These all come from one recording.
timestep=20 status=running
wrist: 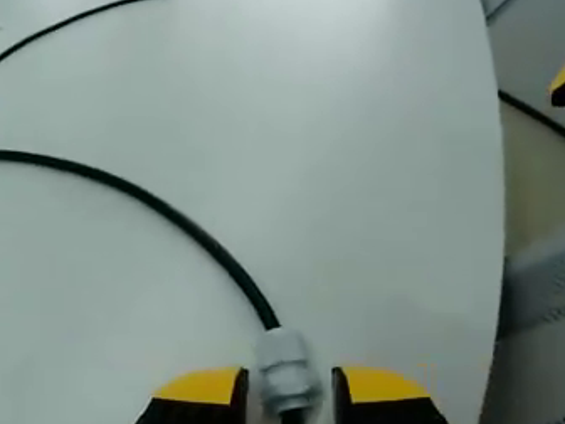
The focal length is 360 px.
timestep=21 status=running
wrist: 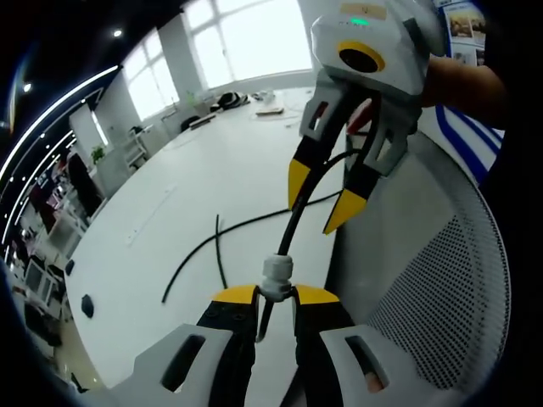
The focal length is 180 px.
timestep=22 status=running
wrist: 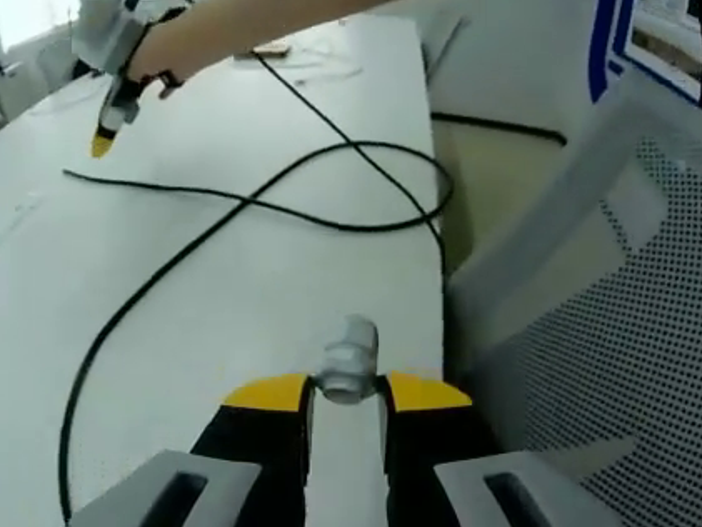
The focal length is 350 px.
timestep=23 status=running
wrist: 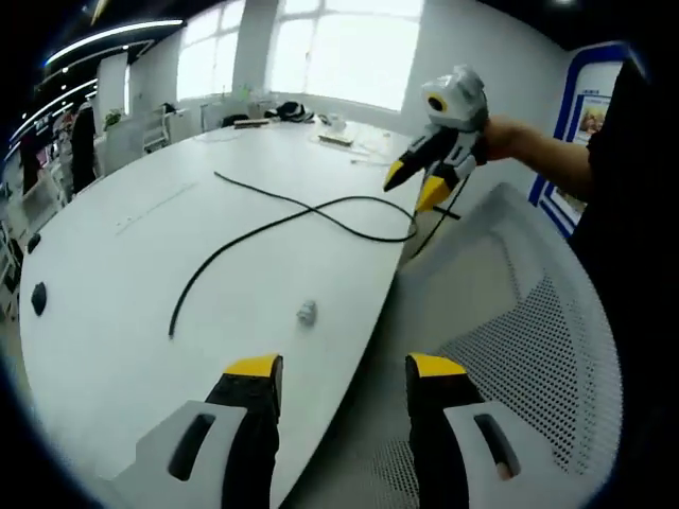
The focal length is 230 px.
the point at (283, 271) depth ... 342 mm
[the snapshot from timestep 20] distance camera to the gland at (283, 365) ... 121 mm
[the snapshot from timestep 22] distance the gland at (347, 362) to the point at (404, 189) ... 316 mm
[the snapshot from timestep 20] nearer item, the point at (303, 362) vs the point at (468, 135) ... The point at (303, 362)
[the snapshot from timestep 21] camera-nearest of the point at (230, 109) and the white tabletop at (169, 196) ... The white tabletop at (169, 196)
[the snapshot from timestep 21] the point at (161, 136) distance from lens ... 2599 mm
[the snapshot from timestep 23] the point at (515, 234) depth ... 200 mm
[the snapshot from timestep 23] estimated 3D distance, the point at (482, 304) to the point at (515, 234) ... 90 mm
